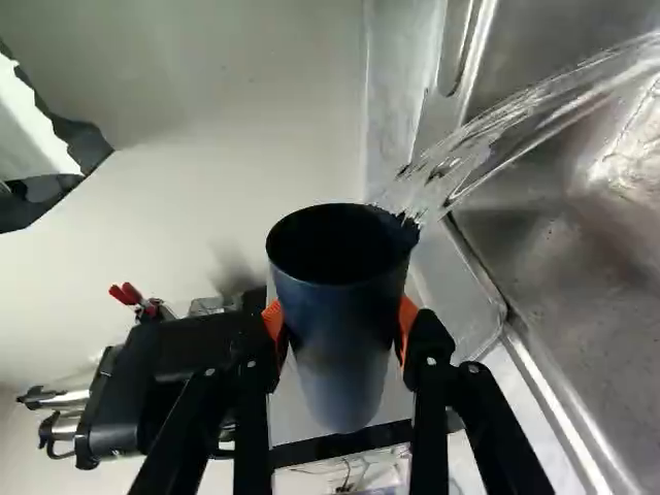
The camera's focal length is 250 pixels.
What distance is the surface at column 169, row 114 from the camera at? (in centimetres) About 38.9 cm
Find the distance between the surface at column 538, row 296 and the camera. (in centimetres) About 25.9 cm
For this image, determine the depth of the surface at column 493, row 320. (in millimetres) About 262 mm
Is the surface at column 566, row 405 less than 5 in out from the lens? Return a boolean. False
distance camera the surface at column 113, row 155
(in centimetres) About 41.8 cm
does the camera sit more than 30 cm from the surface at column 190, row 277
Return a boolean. True
